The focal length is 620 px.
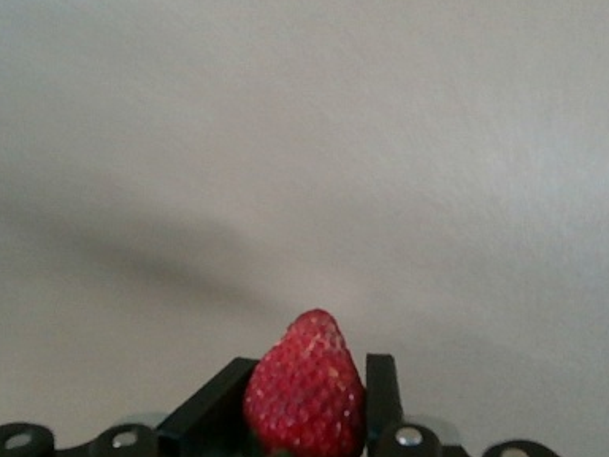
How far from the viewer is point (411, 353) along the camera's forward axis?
24.3 cm

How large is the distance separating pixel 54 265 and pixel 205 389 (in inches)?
4.46

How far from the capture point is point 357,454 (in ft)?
0.420

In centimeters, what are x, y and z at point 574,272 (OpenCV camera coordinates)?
(10.8, 1.7, 24.0)

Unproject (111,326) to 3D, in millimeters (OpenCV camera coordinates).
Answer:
(-71, 36, 236)

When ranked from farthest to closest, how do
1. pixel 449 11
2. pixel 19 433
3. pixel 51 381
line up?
1. pixel 51 381
2. pixel 449 11
3. pixel 19 433

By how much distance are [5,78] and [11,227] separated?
0.053 metres

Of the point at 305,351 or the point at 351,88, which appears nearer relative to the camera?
the point at 305,351

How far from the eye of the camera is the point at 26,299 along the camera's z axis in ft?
0.764

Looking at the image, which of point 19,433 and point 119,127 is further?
point 119,127

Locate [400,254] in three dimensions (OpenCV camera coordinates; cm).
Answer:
(3.7, 1.0, 23.5)

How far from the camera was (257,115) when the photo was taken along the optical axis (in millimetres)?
222

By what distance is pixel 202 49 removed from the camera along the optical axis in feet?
0.712

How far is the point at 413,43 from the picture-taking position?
21.9cm

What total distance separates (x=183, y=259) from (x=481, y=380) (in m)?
0.127

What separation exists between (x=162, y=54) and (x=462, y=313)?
0.149m

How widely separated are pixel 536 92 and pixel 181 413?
171 millimetres

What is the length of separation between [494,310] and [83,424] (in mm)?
163

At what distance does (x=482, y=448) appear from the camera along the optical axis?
0.255m

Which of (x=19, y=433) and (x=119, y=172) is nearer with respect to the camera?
(x=19, y=433)

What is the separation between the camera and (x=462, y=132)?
8.90 inches

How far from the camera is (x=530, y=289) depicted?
24.0cm

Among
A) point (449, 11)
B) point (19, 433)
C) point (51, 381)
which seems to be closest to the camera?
point (19, 433)
